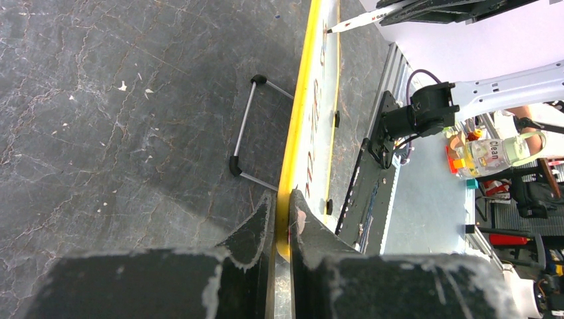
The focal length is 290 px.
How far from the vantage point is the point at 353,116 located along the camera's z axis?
22.40 inches

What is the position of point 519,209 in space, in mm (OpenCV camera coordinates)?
(2021, 428, 2475)

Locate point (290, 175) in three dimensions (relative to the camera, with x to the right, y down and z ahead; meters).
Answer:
(0.002, 0.008, 0.142)

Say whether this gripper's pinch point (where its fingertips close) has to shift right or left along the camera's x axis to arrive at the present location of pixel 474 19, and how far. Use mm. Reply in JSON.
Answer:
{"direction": "right", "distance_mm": 183}

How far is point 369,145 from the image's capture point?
575 mm

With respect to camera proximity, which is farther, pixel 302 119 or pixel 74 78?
pixel 74 78

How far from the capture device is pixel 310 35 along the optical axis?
0.600 feet

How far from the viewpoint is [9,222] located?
0.214 metres

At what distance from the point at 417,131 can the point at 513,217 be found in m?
2.633

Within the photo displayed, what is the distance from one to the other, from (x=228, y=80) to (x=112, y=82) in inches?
5.47

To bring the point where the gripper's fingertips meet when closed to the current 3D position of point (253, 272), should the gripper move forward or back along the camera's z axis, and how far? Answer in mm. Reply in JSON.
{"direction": "back", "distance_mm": 99}

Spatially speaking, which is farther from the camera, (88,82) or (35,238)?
(88,82)

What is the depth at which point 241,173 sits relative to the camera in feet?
1.173

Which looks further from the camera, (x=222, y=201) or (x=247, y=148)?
(x=247, y=148)

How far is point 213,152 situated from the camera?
0.341m

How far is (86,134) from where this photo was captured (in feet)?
0.849

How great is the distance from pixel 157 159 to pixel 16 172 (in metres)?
0.108

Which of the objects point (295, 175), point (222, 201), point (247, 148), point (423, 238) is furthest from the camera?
point (423, 238)

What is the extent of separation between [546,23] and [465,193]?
0.502 metres

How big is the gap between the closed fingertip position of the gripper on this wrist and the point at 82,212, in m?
0.199

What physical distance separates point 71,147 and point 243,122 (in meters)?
0.188

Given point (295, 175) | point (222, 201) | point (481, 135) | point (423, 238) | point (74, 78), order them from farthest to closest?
point (481, 135) > point (423, 238) > point (222, 201) > point (74, 78) > point (295, 175)

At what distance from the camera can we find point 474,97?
0.499 metres

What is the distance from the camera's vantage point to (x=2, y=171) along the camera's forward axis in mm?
217

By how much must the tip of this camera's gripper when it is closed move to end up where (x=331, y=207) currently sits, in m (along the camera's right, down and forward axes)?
(0.073, 0.056, 0.306)

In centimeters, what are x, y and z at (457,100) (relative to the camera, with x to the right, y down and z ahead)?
(30.6, -10.8, 51.0)

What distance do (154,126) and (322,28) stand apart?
19.8cm
